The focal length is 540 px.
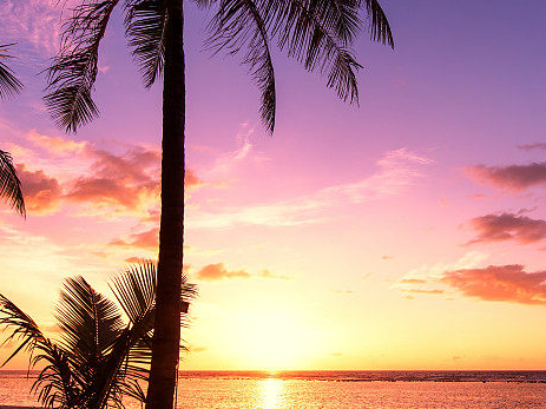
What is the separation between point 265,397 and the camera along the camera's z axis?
40589mm

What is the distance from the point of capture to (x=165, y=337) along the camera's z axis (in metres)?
6.26

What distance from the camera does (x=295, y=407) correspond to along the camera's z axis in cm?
3122

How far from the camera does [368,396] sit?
131ft

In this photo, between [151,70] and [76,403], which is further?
[151,70]

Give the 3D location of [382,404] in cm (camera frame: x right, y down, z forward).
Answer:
(667, 1223, 3168)

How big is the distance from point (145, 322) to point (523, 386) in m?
55.0

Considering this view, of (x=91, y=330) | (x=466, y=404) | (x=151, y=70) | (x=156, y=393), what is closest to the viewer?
(x=156, y=393)

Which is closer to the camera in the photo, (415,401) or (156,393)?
(156,393)

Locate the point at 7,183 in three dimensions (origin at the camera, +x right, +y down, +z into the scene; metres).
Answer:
(-5.50, -0.40, 12.47)

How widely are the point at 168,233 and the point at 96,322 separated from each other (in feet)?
6.72

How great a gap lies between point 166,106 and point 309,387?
177ft

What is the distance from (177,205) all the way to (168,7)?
253 centimetres

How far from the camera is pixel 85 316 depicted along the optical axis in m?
7.58

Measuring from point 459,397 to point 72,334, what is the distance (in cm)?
3504

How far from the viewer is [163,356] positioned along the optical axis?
623cm

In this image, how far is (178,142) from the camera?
6.80 m

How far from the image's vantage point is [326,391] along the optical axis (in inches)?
1853

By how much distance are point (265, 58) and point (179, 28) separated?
7.42 ft

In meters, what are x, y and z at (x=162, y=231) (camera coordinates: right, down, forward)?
(-1.25, 0.33, 6.51)

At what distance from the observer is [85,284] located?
25.7 feet

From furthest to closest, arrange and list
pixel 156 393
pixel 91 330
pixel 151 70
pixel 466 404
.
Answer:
pixel 466 404 > pixel 151 70 > pixel 91 330 > pixel 156 393

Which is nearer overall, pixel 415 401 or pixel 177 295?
pixel 177 295
